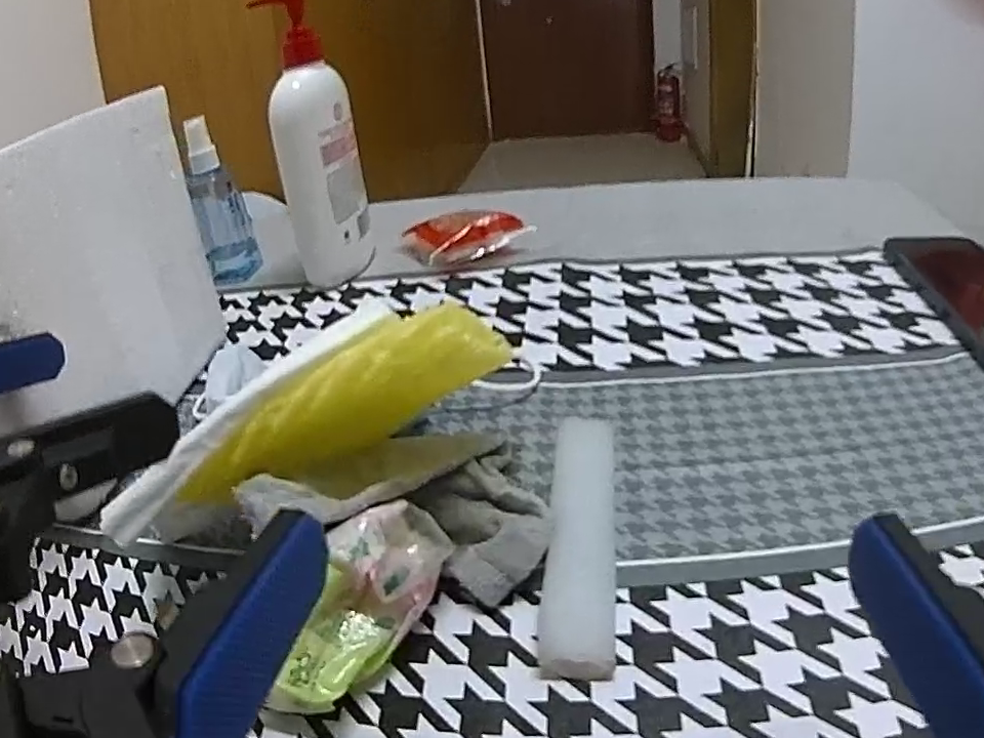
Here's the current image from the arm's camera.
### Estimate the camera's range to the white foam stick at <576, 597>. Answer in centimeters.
17.4 cm

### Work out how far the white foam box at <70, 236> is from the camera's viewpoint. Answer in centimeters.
20.7 cm

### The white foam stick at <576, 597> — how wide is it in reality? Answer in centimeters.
2.0 cm

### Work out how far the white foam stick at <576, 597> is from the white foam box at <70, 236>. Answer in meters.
0.260 m

